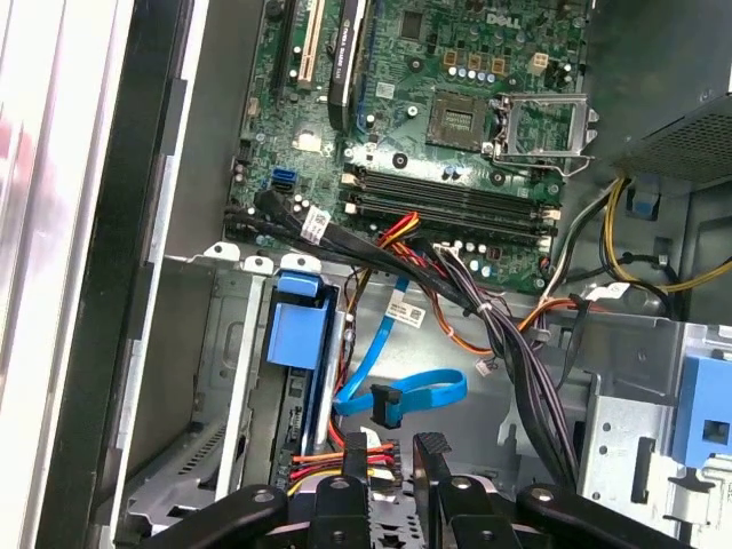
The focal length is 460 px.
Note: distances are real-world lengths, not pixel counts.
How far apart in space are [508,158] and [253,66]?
20.3 cm

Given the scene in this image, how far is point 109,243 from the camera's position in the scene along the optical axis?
0.177 meters

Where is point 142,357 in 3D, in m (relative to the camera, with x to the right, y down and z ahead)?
(-0.090, 0.032, 0.183)

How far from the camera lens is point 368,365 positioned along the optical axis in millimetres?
288

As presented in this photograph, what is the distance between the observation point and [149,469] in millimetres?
239

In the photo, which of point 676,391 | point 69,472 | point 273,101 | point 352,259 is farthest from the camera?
point 273,101

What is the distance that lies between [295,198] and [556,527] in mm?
269

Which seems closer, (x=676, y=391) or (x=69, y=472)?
(x=69, y=472)

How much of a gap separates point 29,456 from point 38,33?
1.081ft

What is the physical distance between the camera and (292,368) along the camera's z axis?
200 millimetres

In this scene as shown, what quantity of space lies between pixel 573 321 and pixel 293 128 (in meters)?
0.237

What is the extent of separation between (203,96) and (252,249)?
12.5 cm

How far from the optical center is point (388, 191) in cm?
33.1

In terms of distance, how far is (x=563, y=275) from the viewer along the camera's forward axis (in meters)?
0.334

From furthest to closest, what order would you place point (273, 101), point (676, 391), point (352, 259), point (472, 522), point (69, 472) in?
point (273, 101), point (352, 259), point (676, 391), point (69, 472), point (472, 522)

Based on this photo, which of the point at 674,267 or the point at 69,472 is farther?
the point at 674,267

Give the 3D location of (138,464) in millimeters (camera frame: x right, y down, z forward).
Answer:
(-115, 95, 231)

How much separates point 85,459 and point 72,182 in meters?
0.258

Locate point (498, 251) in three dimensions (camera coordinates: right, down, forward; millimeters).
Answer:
(100, -21, 336)

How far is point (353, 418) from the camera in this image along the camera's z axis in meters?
0.349

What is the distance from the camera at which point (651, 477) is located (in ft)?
0.636

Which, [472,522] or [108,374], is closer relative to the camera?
[472,522]

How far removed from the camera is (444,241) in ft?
1.094
